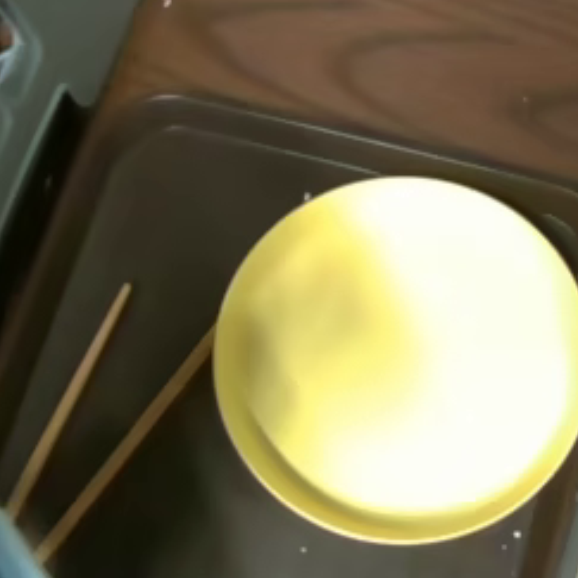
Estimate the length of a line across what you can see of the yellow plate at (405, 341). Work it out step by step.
Real span ~ 18.4 cm
Edge pixels: (403, 179), (403, 541)
Span in the image = 541 - 179 = 362 px
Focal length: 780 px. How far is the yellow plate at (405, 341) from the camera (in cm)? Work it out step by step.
Depth = focal length * real span / span in the image = 780 * 18.4 / 362 = 39.6 cm
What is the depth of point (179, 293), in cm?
41.8
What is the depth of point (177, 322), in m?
0.415
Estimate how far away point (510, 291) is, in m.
0.397
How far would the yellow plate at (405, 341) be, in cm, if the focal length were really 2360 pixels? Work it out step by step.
Depth = focal length * real span / span in the image = 2360 * 18.4 / 362 = 120.0 cm
